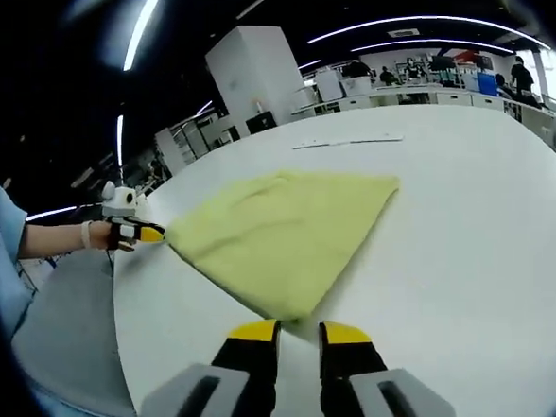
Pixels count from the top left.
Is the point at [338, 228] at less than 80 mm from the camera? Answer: no
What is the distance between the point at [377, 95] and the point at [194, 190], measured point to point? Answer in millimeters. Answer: 2171
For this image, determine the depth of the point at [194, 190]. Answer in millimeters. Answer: 623
